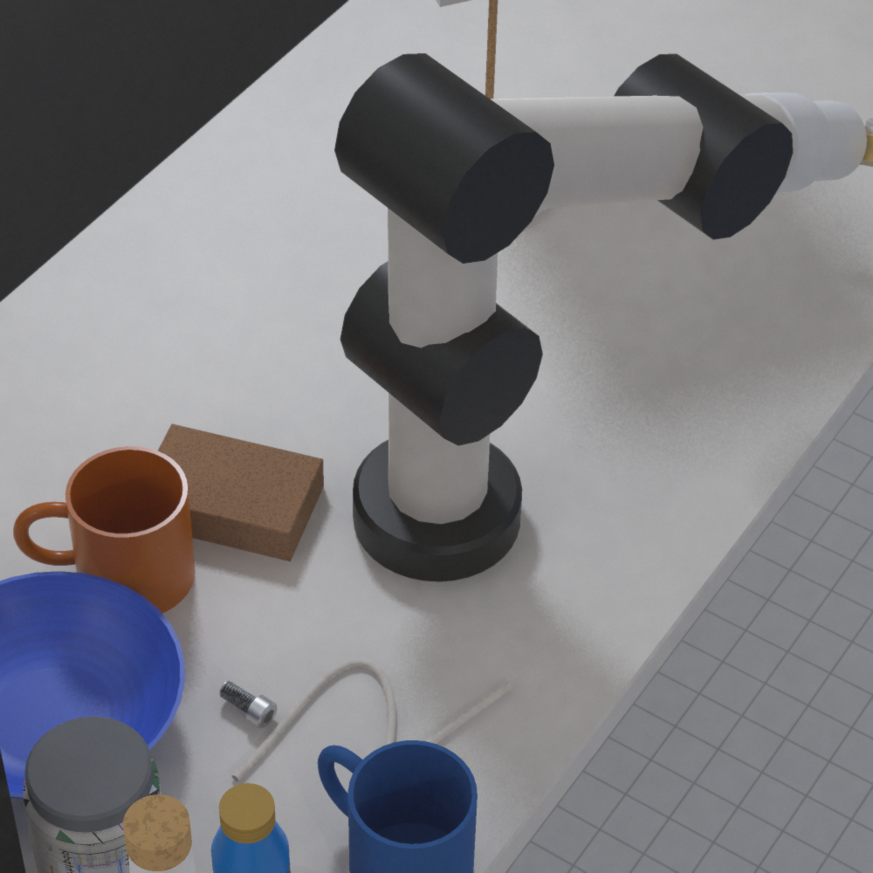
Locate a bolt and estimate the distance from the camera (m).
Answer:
[250, 704], 1.455 m

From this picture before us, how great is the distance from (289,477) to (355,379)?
0.428ft

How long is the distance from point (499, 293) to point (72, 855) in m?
0.607

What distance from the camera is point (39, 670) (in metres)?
1.482

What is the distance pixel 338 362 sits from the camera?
1.678 meters

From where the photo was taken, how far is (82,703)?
4.809ft

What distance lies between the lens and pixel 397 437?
1.491 meters

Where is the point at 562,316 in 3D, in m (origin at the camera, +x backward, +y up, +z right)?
(-1.714, 0.088, 0.092)

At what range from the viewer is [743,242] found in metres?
1.772

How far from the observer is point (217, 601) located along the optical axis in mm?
1528

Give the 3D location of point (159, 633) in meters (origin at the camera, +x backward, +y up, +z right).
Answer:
(-1.467, -0.123, -0.174)

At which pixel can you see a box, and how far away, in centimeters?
[245,491], 155.4 centimeters

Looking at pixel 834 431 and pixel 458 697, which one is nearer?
pixel 458 697

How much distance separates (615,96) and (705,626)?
1296 mm

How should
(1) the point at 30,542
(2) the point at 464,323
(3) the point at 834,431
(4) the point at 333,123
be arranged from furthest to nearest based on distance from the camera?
(4) the point at 333,123, (3) the point at 834,431, (1) the point at 30,542, (2) the point at 464,323

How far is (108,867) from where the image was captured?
1.299 m

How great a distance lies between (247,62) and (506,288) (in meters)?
0.584

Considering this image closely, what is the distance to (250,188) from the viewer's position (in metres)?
1.805

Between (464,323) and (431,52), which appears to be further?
(431,52)
